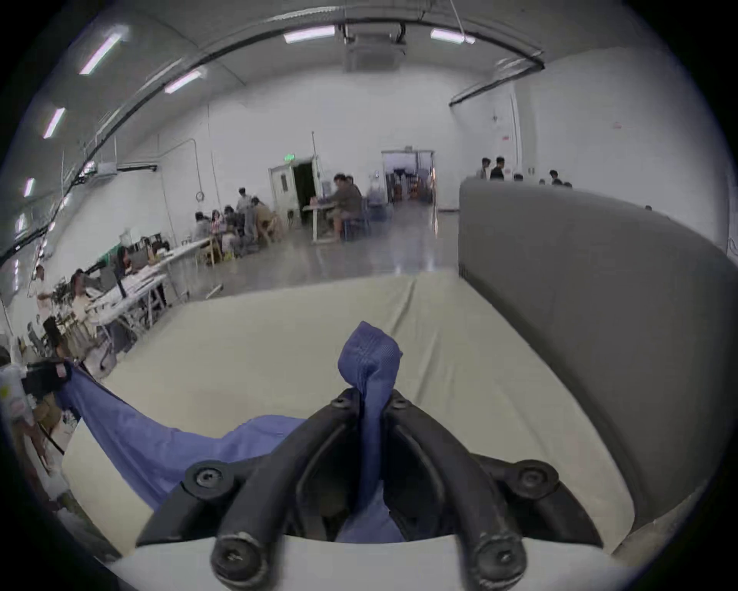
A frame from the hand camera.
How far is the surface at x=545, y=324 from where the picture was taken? 543 millimeters
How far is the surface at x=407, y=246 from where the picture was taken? 3537 millimeters
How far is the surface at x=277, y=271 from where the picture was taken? 3058 millimeters
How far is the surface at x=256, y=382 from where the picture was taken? 610 millimeters
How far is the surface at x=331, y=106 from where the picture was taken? 4840 millimeters
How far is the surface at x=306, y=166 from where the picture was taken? 5675 millimeters
